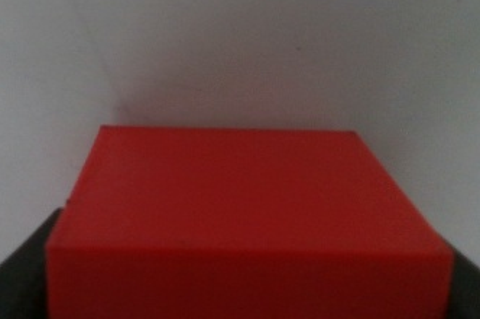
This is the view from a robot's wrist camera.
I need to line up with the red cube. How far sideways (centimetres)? 0.1 to the right
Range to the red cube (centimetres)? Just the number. 8.3
